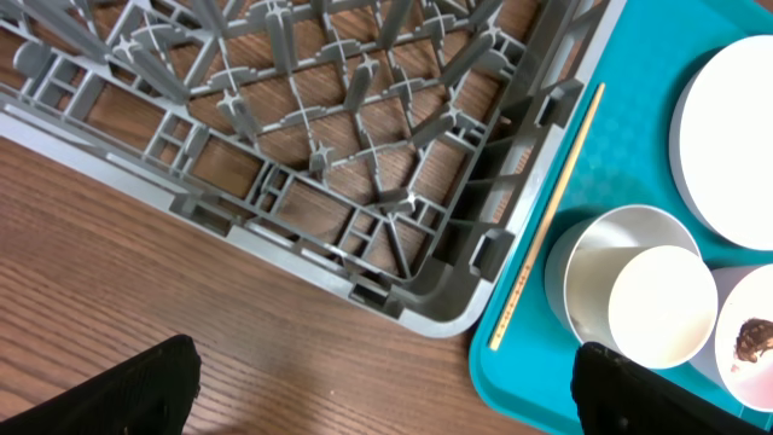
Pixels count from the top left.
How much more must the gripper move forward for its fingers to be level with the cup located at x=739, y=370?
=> 17.7 cm
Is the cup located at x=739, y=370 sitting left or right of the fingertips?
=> right
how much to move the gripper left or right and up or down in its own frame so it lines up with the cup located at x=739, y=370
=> 30.8 cm right and 19.6 cm down
